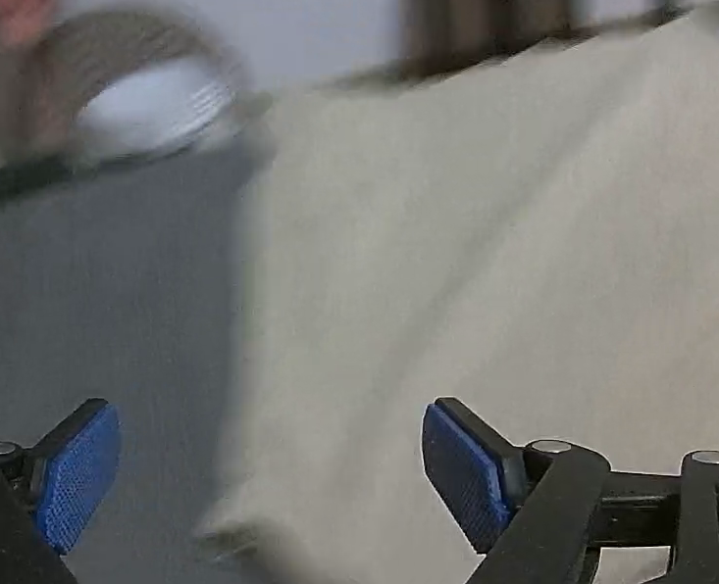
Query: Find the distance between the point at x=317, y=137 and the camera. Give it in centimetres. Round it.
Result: It's about 52 centimetres away.
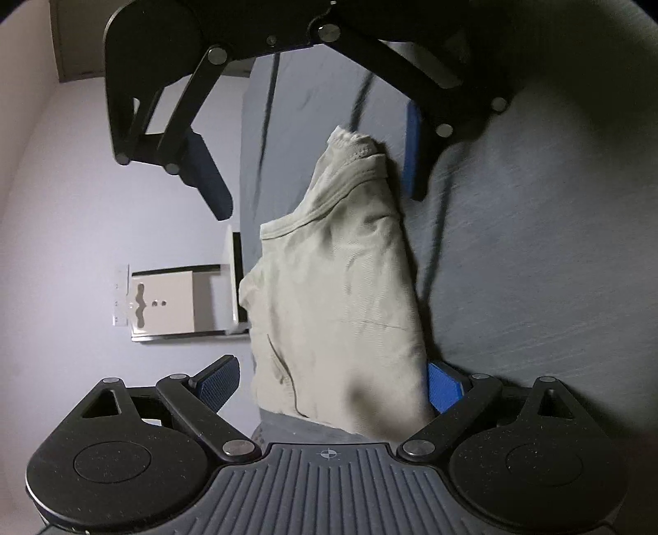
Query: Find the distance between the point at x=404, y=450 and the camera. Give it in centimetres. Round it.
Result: It's about 6 centimetres away.
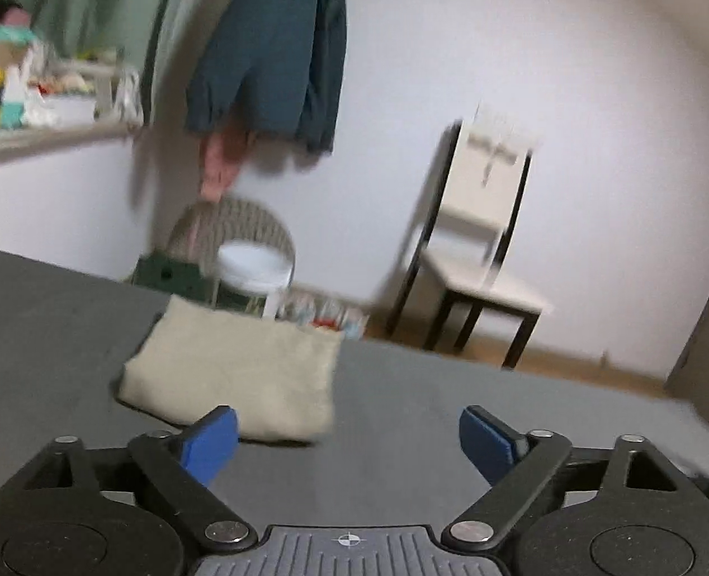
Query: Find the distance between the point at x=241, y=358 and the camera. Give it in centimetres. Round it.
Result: It's about 37 centimetres away.
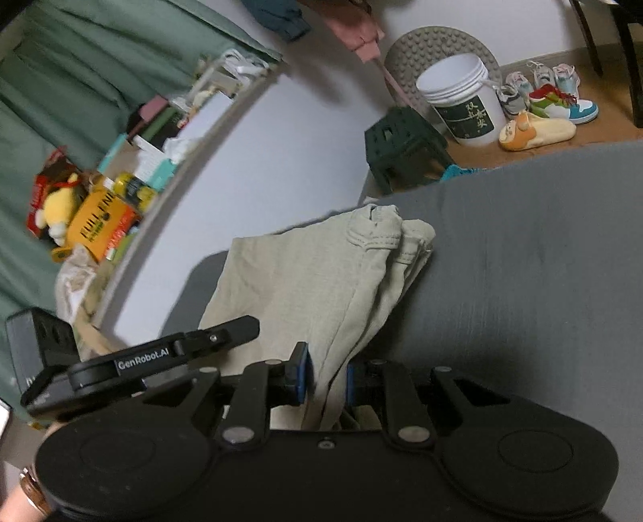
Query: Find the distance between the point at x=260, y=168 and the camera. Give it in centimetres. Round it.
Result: It's about 78 centimetres away.
